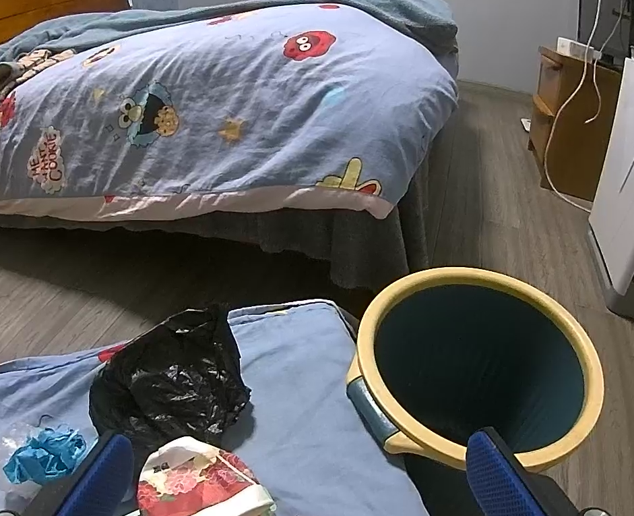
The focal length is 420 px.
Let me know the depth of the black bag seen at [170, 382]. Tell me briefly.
That's 31.8 cm.

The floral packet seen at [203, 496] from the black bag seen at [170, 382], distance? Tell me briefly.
They're about 10.4 cm apart.

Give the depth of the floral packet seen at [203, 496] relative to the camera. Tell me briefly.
24.8 cm, roughly.

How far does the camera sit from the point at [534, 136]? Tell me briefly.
Somewhere near 151.3 cm.

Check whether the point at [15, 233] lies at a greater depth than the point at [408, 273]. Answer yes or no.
Yes.

